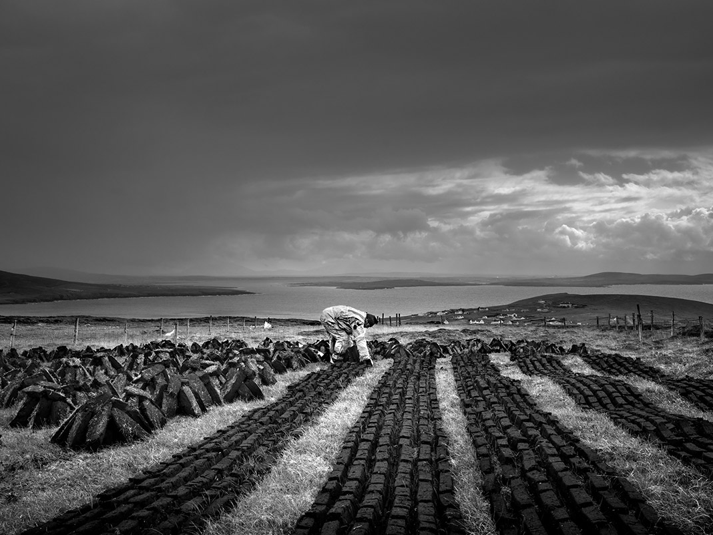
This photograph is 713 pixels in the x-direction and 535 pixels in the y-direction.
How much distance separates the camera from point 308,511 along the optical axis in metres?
5.36

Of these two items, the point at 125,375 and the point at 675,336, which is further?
the point at 675,336

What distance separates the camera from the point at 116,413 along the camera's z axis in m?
8.93

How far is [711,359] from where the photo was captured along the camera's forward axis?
19.5 meters

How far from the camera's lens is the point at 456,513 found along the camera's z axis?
5393mm

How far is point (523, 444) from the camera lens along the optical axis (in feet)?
24.9

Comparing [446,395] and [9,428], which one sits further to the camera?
[446,395]

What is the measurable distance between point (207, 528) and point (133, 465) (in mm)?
2894

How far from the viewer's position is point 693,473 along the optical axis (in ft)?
22.0

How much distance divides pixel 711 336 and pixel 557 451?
2763 cm

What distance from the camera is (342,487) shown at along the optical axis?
602 cm

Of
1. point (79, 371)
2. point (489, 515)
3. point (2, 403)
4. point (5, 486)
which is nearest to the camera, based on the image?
point (489, 515)

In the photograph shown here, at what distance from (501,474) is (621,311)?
66120mm

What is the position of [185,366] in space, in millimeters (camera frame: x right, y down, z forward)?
(-5400, 3125, 15405)

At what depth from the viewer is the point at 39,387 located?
423 inches

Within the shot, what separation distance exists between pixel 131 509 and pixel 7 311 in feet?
298

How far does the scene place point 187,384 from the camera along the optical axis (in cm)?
1171

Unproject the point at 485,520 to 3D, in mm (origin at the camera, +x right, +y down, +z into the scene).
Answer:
(1414, 2792, 5454)

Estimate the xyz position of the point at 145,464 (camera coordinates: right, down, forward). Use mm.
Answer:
(-3292, 3072, 7599)

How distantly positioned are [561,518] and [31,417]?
34.0 feet

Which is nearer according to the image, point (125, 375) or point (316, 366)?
point (125, 375)

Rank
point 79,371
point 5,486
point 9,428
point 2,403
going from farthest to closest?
1. point 79,371
2. point 2,403
3. point 9,428
4. point 5,486

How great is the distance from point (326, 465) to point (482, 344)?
763 inches
